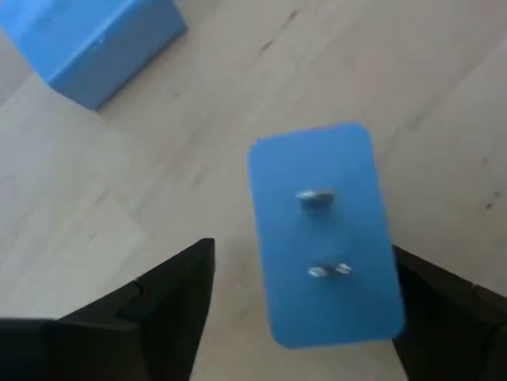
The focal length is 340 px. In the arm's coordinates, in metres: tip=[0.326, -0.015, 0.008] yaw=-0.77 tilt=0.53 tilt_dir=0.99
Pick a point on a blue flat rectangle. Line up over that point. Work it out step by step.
Blue flat rectangle: at (325, 238)
Spot straight below the gripper: (291, 253)
Offset right in the image ≈ 0.009 m
Offset up in the image ≈ 0.003 m
Image right, in the arm's axes = (cos(yaw), sin(yaw)) = (cos(-0.77), sin(-0.77)) = (0.718, -0.696)
Image up, in the arm's axes = (-sin(yaw), cos(yaw)) = (0.696, 0.718)
Move = offset right × image right + offset up × image up = 0.009 × (0.718, -0.696) + 0.003 × (0.696, 0.718) = (0.009, -0.004) m
New position = tip + move = (0.326, -0.015) + (0.009, -0.004) = (0.335, -0.019) m
Length of the move = √(0.009² + (-0.004)²) = 0.010 m
Lined up already (within 0.02 m)? 0.010 < 0.02, so yes
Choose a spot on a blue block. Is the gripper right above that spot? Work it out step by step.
Blue block: at (87, 42)
Spot straight below the gripper: (291, 253)
Offset right in the image ≈ -0.069 m
Offset up in the image ≈ 0.072 m
Image right, in the arm's axes = (cos(yaw), sin(yaw)) = (cos(-0.77), sin(-0.77)) = (0.718, -0.696)
Image up, in the arm's axes = (-sin(yaw), cos(yaw)) = (0.696, 0.718)
Move = offset right × image right + offset up × image up = -0.069 × (0.718, -0.696) + 0.072 × (0.696, 0.718) = (0.001, 0.100) m
New position = tip + move = (0.326, -0.015) + (0.001, 0.100) = (0.327, 0.085) m
Length of the move = √(0.001² + 0.100²) = 0.100 m
Lined up (within 0.02 m)? 0.100 ≥ 0.02, so no
